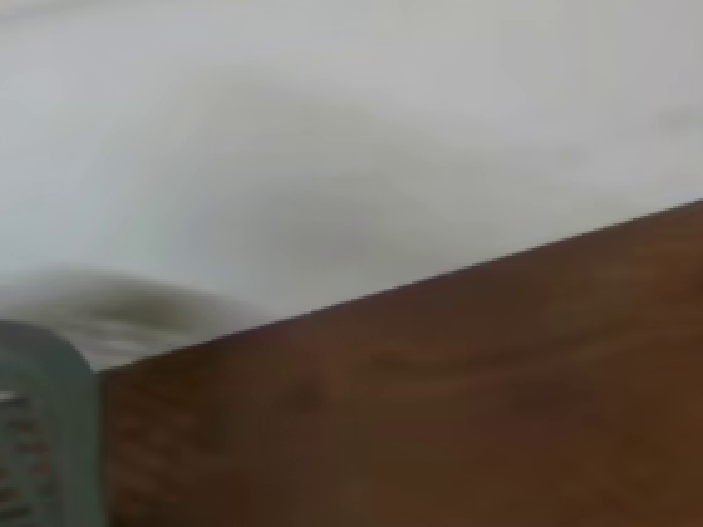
the depth at the white wall at (320, 106)? Measure in inches. -> 23.0 in.
Tell which is farther away: the spot at pixel (189, 48) or the spot at pixel (164, 262). -> The spot at pixel (164, 262).
Give the depth of the spot at pixel (387, 437) relative to the camera. Measure in inches. -> 26.8 in.
camera to the spot at pixel (631, 377) distance pls
Measure in inches. -> 27.6 in.
The spot at pixel (556, 490) is how far from the camera? Measure in inches. -> 25.3 in.
How far does the camera sit from the spot at pixel (428, 189)? Measure in inches. -> 26.9 in.
The spot at pixel (588, 362) is how far from the camera? Measure in inches. -> 28.0 in.
